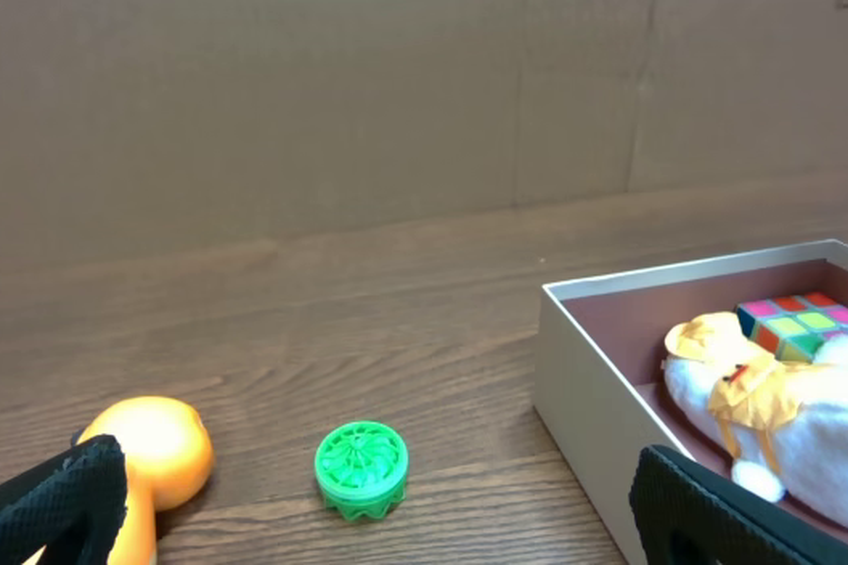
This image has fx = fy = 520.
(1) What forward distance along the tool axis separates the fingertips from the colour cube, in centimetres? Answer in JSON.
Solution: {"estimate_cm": 18.8}
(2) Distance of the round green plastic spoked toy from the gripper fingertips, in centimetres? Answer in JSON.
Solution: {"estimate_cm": 20.2}
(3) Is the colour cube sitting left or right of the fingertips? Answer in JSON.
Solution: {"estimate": "right"}
